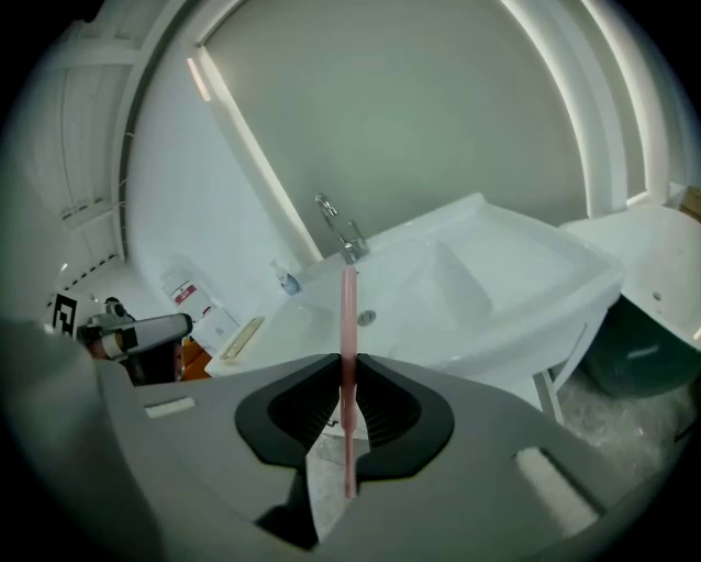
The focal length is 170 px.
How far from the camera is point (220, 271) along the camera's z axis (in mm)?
923

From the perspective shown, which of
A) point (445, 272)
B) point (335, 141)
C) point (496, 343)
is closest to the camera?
point (496, 343)

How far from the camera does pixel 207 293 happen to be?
111.3cm

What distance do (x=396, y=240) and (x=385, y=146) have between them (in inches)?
15.05

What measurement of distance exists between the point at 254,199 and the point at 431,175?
29.08 inches

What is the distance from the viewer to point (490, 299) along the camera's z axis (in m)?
0.22

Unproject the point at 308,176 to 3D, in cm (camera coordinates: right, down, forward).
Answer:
(-19.2, -47.0, 66.2)

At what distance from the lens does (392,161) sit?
55.8cm

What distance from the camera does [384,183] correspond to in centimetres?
61.2

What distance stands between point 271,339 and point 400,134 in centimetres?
87.7

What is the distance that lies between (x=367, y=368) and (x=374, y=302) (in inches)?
19.28

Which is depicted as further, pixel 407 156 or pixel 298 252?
pixel 298 252

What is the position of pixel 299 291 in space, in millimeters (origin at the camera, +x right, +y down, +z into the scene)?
(-217, 47, 687)

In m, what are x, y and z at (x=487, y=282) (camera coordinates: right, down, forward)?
(0.241, 0.003, 0.244)

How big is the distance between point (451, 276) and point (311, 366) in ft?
1.31

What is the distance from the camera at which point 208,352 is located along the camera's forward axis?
44.65 inches

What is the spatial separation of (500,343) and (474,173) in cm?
69.7

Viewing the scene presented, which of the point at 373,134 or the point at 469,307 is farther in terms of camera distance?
the point at 373,134

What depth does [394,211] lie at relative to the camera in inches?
26.13

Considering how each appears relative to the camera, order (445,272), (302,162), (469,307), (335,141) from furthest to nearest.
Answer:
(302,162), (335,141), (445,272), (469,307)

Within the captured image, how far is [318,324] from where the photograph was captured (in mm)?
612

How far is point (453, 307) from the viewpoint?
1.209ft

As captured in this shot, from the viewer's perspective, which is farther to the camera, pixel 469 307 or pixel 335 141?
pixel 335 141
